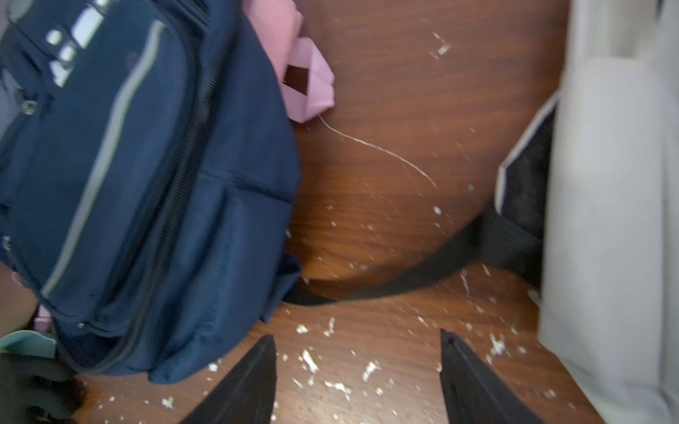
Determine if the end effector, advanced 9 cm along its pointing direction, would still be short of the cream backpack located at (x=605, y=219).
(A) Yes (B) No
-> (B) No
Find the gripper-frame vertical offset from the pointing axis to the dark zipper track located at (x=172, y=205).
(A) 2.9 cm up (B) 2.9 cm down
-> (A) 2.9 cm up
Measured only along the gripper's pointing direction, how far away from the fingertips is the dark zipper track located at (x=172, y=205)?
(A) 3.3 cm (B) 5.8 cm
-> (B) 5.8 cm
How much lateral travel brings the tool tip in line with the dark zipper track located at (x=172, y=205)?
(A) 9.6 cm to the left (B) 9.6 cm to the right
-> (A) 9.6 cm to the left
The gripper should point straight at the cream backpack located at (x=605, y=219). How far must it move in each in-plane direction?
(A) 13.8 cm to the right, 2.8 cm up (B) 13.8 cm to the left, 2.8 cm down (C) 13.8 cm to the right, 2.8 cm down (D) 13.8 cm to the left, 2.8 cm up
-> (A) 13.8 cm to the right, 2.8 cm up
